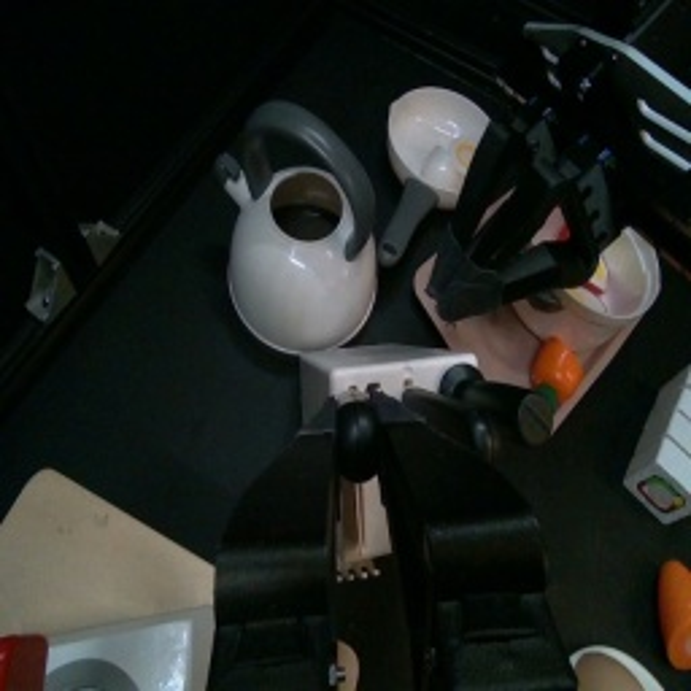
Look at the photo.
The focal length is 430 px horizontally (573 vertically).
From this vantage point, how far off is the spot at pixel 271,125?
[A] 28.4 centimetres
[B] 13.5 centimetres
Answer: [A]
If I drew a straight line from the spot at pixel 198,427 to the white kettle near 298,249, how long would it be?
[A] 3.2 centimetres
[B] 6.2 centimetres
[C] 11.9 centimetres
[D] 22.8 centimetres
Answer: [C]
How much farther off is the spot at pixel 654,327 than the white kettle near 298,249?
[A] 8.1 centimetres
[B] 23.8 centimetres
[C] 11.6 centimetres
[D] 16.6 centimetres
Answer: [A]
